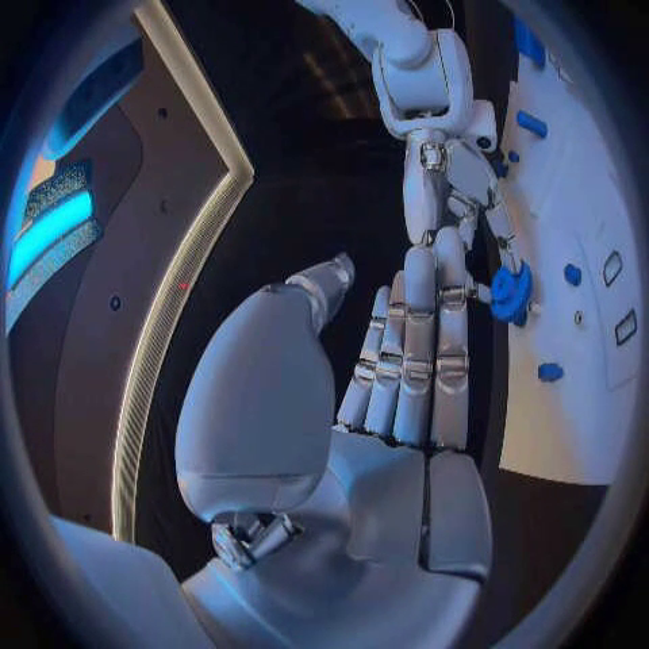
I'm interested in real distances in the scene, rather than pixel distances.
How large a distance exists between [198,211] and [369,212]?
1.14 metres

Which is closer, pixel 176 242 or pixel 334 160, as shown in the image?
pixel 176 242

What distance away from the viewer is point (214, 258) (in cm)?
102.7

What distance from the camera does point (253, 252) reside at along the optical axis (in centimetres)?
96.3

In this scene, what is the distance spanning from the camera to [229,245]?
1048 millimetres

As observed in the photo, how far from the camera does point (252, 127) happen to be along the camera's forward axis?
113.7cm

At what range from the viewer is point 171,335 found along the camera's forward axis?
2.702 ft

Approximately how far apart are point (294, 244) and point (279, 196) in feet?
1.57

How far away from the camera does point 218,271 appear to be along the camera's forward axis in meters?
0.97

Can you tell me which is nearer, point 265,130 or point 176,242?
point 176,242

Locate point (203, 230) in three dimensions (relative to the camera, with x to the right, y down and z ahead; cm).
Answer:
(-86.3, -51.4, 102.7)

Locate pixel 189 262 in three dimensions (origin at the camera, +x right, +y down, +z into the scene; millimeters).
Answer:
(-879, -308, 940)

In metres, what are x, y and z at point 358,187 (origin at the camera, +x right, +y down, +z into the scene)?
(0.178, -0.644, 0.961)

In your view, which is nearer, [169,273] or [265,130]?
[169,273]

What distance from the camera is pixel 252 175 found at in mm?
1409

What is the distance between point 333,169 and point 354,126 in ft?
1.29

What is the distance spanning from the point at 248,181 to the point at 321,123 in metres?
0.76

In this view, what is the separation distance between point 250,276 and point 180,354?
0.52m

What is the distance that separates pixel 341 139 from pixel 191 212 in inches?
47.01

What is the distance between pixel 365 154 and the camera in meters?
1.09

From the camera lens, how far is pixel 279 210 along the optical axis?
3.515 ft
